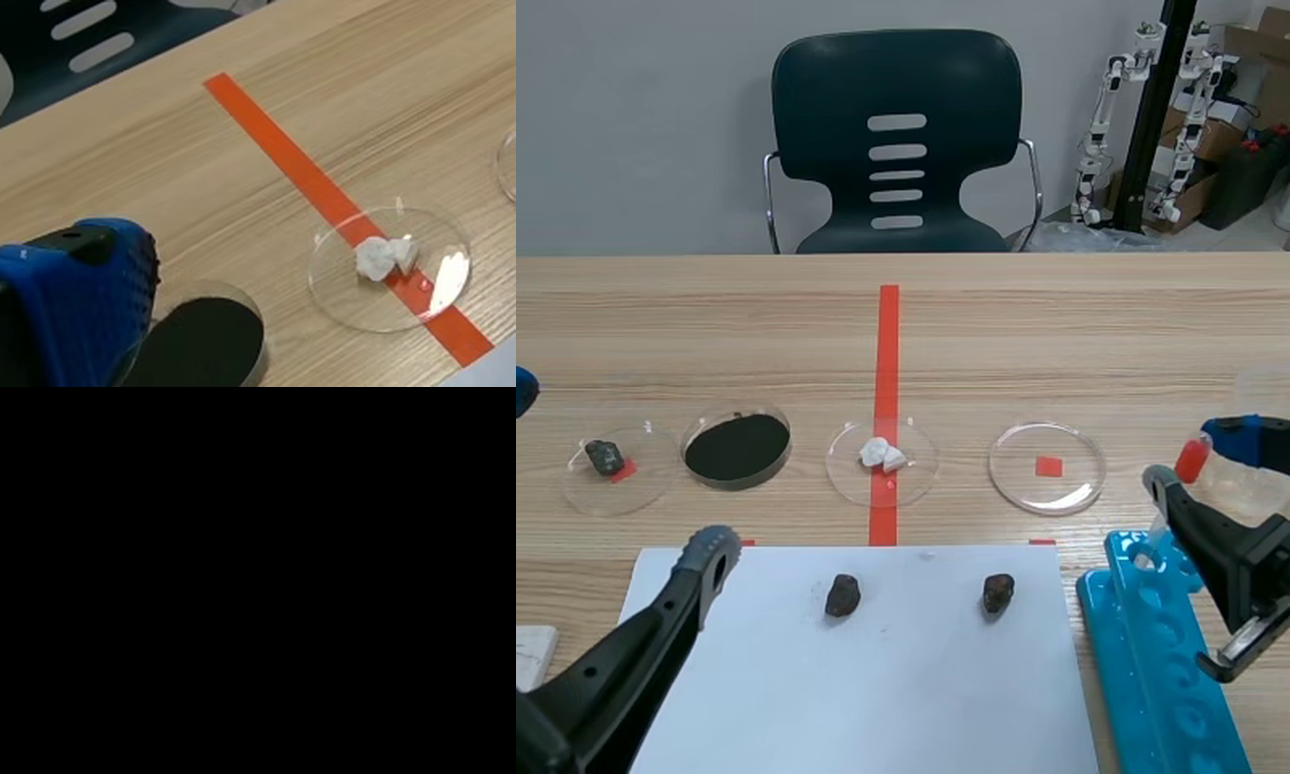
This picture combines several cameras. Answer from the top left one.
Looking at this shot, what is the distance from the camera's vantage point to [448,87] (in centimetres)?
50.9

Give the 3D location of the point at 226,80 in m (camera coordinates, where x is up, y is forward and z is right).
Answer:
(0.084, 0.575, -0.022)

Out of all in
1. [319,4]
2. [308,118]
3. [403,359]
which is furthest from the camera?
[319,4]

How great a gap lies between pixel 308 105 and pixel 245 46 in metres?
0.10

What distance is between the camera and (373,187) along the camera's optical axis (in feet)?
1.50

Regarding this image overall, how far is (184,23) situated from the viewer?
121.1cm

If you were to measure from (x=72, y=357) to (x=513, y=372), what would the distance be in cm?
29.0

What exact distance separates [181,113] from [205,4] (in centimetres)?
140.4

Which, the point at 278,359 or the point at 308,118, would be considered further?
the point at 308,118

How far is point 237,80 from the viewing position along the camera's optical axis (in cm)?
57.2

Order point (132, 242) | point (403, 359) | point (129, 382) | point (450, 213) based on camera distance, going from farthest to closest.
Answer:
point (450, 213) > point (129, 382) > point (403, 359) > point (132, 242)

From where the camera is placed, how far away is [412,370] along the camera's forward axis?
0.36m

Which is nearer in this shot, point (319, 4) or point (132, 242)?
point (132, 242)

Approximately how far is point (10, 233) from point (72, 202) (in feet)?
0.14

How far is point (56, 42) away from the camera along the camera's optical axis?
3.818ft

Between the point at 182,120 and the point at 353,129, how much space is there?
12.7cm

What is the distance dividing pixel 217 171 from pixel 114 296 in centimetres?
39.5

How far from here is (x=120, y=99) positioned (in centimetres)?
58.8

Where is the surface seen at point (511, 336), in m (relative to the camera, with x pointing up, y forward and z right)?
(-0.072, 0.357, 0.126)

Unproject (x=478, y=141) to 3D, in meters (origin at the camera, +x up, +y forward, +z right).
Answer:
(0.034, 0.464, 0.140)

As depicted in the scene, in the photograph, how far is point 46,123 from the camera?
23.08 inches

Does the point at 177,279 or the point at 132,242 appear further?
the point at 177,279

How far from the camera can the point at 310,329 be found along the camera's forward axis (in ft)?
1.28
